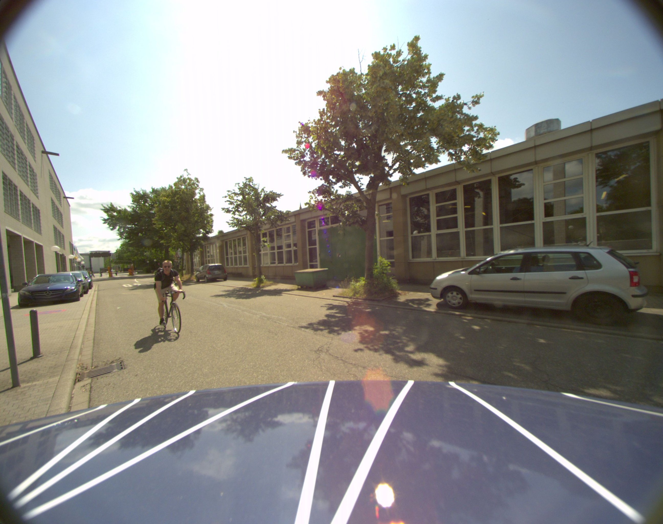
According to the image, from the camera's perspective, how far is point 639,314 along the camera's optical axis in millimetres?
4837

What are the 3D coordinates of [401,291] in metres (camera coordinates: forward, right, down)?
(9.63, 2.84, 1.09)

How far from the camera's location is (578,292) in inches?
171

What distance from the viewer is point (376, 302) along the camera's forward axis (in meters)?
7.57

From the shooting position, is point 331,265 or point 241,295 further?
point 331,265

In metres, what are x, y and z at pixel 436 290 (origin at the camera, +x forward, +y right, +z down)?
(6.24, 2.78, 0.70)

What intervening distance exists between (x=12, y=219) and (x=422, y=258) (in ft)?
97.1

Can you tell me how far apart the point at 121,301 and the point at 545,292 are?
1700 centimetres

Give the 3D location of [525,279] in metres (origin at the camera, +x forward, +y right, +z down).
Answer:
(4.87, 4.03, 0.31)

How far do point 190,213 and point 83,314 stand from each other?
16445mm

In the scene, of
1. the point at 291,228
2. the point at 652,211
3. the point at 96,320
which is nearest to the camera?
the point at 652,211

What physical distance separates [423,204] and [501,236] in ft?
16.9

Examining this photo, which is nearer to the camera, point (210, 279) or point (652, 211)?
point (652, 211)

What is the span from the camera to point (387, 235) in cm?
2724

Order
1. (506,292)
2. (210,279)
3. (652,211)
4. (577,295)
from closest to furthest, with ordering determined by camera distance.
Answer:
(577,295), (506,292), (652,211), (210,279)

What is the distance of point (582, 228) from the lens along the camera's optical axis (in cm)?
711

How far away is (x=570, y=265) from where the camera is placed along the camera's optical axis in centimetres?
449

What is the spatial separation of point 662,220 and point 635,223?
0.55 m

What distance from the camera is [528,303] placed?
487 cm

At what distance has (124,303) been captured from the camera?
11092 mm

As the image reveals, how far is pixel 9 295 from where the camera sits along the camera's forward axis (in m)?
15.8

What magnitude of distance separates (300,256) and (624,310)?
1446cm

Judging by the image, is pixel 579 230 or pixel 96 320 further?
pixel 96 320
